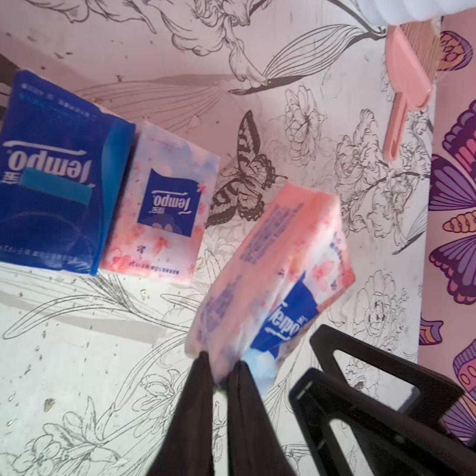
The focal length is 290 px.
Check the length of the pink packet at (153, 246).
Answer: 6.9 cm
Estimate the pink packet at (153, 246)'s real width, not how big it looks in the image.
Answer: 4.7 cm
In this image, which is closer: the pink packet at (153, 246) or the blue packet at (40, 221)?
Answer: the blue packet
Compute the norm of the vector from the pink packet at (153, 246) to the blue packet at (40, 221).
Answer: 5.0 cm
